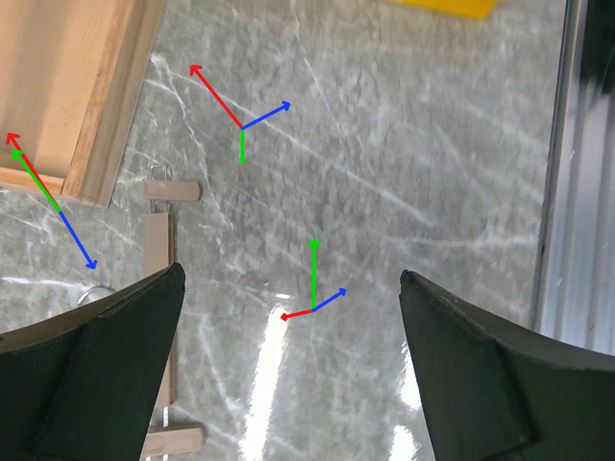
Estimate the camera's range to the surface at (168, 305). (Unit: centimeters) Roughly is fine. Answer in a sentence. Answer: Measured from the camera, the surface at (168, 305) is 13 cm away.
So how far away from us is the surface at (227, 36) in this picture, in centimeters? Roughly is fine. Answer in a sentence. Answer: The surface at (227, 36) has a depth from the camera of 42 cm.
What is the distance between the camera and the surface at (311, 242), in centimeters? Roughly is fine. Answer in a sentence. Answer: The camera is separated from the surface at (311, 242) by 38 cm.
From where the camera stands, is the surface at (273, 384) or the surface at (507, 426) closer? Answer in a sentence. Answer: The surface at (273, 384) and the surface at (507, 426) differ in depth, and the closer of them is the surface at (507, 426).
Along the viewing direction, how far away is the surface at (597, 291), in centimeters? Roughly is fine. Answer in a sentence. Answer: Relative to the camera, the surface at (597, 291) sits at a depth of 35 cm.
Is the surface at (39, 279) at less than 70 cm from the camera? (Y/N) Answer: Y
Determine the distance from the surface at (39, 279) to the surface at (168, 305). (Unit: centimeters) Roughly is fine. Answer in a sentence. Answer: Measured point to point, the surface at (39, 279) and the surface at (168, 305) are 35 cm apart.
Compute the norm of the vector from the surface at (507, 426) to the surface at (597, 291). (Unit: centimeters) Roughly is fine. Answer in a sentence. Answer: Between the surface at (507, 426) and the surface at (597, 291), the distance is 37 cm.
